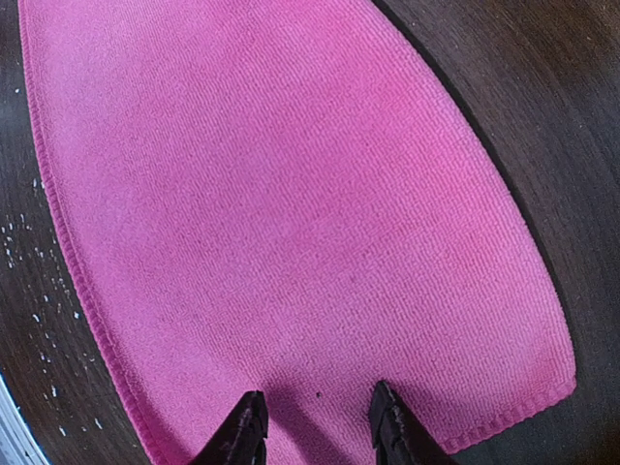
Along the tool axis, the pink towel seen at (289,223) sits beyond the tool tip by 0.028 m.
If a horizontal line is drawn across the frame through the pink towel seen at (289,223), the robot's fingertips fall below it.
